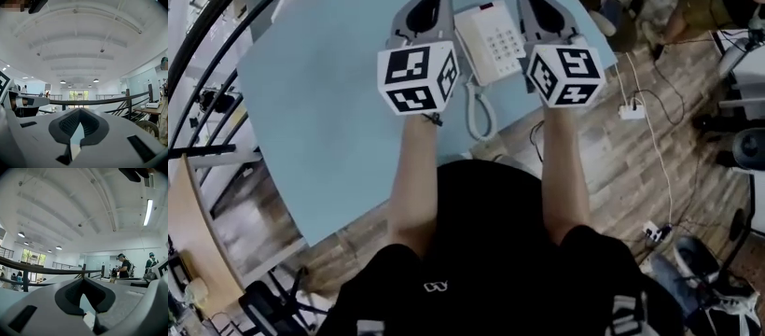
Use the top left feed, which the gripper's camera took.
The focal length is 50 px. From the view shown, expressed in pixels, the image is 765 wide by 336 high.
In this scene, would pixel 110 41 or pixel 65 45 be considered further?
pixel 65 45

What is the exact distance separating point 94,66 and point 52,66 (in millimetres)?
4022

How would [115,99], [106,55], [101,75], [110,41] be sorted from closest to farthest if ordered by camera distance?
[115,99] → [110,41] → [106,55] → [101,75]

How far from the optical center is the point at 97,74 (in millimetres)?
5760

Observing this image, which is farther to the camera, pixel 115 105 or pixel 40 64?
pixel 40 64

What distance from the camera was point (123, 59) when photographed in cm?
251.0

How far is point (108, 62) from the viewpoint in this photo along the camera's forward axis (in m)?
3.757

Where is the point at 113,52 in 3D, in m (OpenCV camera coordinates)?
(1.981, -2.098, 2.680)

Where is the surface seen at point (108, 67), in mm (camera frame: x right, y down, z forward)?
(2349, -1546, 4384)

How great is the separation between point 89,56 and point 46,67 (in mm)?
4053

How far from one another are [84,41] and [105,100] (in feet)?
9.221

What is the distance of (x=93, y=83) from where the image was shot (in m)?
7.175

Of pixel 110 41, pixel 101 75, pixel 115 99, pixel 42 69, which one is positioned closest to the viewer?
pixel 115 99

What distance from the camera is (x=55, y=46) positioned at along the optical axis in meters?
2.197

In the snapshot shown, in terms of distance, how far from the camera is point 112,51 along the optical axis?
8.556ft

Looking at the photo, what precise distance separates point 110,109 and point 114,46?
3.480 m

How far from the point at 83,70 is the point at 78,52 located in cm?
203.1

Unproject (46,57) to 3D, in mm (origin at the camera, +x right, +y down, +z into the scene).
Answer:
(-2810, -1978, 2863)

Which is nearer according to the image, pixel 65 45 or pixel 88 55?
pixel 65 45

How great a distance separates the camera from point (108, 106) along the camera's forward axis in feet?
7.577

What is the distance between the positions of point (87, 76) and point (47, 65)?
4326 mm

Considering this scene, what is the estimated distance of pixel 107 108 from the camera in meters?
2.252

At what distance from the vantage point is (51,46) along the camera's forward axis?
2097 mm
